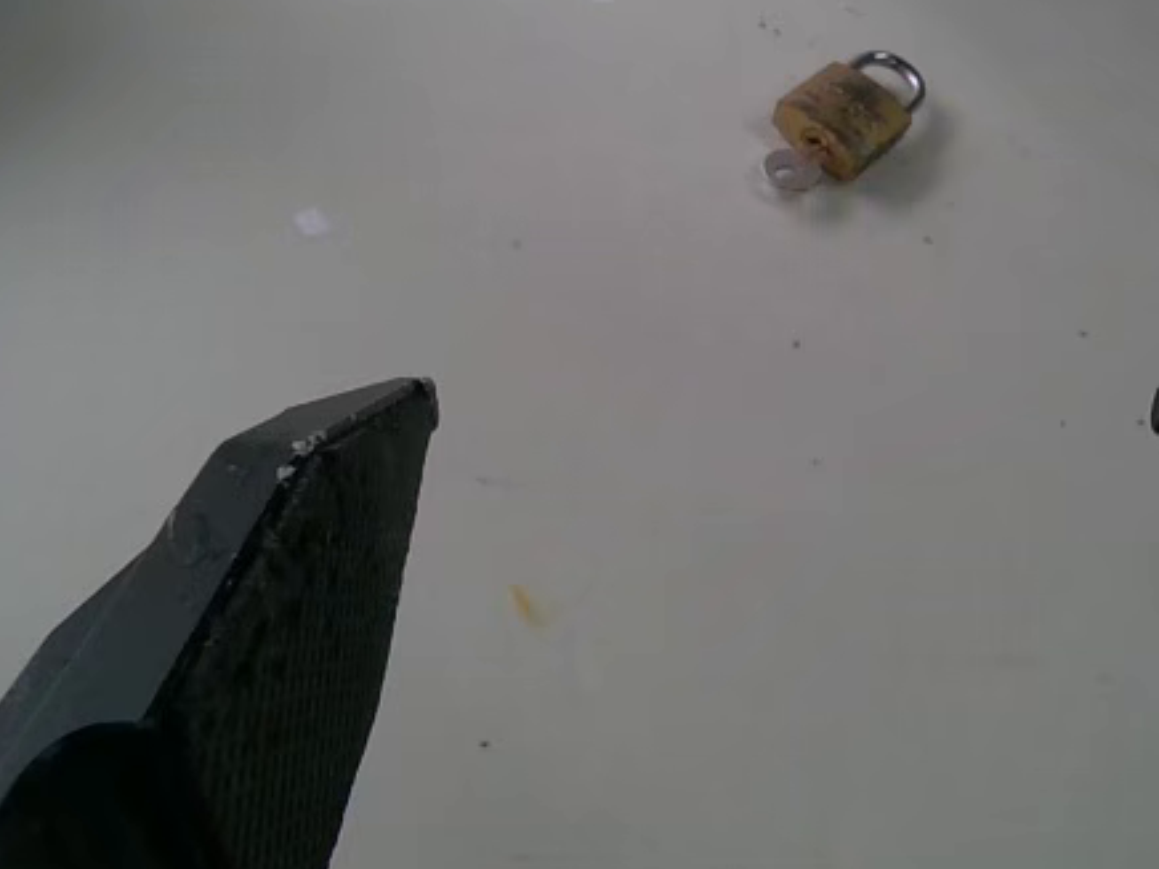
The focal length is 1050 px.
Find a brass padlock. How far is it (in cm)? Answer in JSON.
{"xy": [843, 118], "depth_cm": 23.7}
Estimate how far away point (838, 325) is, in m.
0.211
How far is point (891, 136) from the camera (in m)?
0.240
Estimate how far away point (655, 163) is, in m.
0.226
